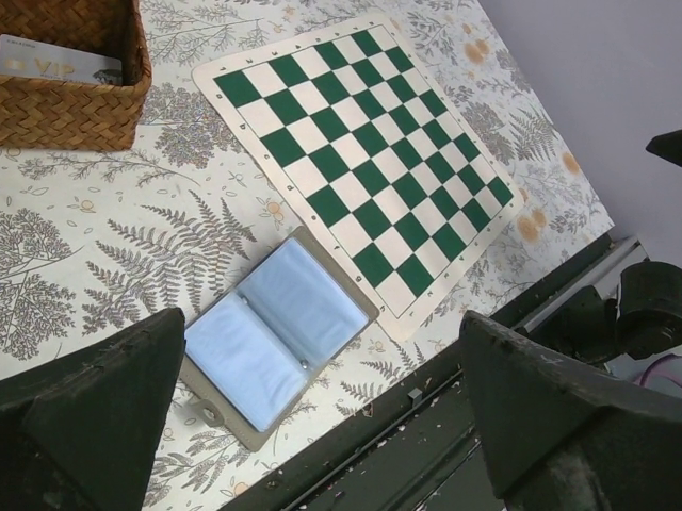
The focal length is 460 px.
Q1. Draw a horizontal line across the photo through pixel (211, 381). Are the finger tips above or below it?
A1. above

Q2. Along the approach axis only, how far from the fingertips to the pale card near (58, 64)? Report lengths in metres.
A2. 0.268 m

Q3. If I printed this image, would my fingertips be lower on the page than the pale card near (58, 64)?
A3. yes

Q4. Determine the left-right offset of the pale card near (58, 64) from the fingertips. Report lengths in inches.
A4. 8.3 in to the left

